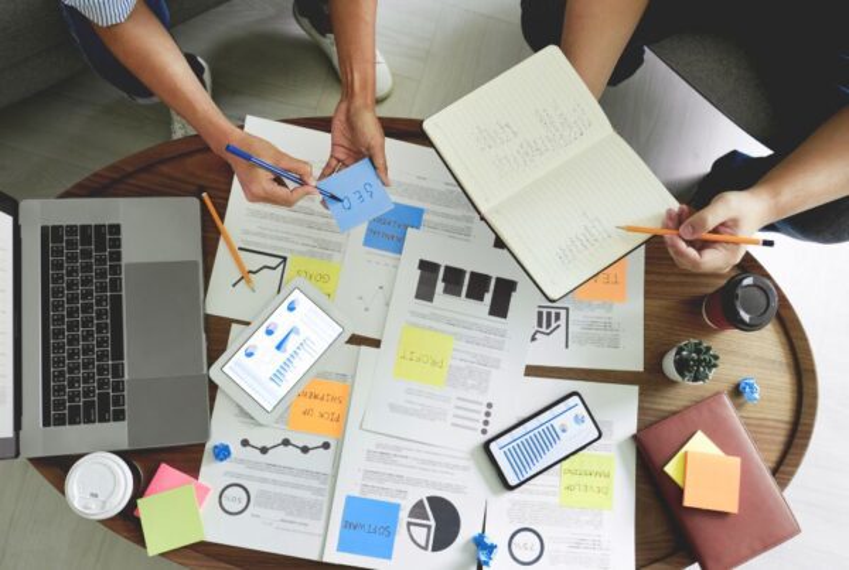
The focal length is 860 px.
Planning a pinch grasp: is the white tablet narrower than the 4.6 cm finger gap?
no
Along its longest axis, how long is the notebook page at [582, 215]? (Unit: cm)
20.0
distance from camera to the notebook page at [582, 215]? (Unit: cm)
109.1
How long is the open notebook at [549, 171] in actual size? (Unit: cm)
27.9
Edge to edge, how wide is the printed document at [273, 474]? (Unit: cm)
17.1
